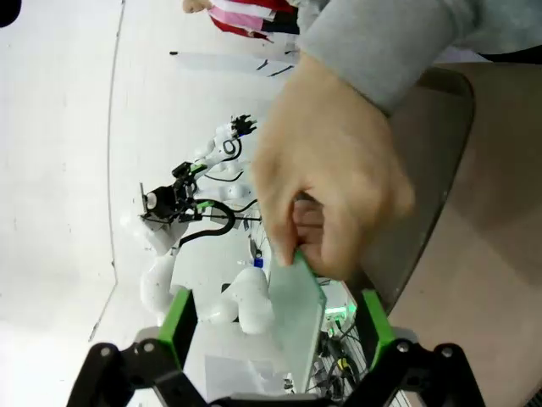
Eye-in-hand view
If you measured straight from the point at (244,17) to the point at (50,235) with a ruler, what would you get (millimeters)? Approx. 3302 millimeters
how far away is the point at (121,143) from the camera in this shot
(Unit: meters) Approx. 2.872 meters
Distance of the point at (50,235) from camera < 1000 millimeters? Nope
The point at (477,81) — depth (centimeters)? Approx. 37.2 centimeters
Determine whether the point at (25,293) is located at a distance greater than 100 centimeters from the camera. Yep
